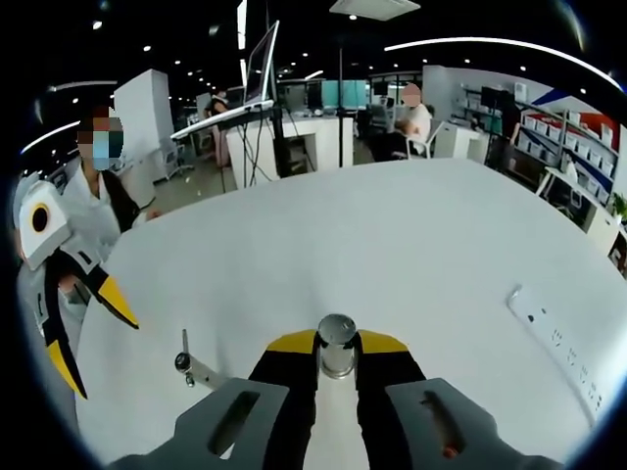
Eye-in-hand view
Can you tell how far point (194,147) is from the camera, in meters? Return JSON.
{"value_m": 3.629}
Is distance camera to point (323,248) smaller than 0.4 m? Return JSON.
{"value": true}
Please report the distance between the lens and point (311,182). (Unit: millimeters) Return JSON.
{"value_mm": 417}
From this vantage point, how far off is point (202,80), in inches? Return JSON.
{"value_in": 115.1}
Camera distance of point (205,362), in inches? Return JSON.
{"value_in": 5.3}
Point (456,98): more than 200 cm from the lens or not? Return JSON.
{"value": true}
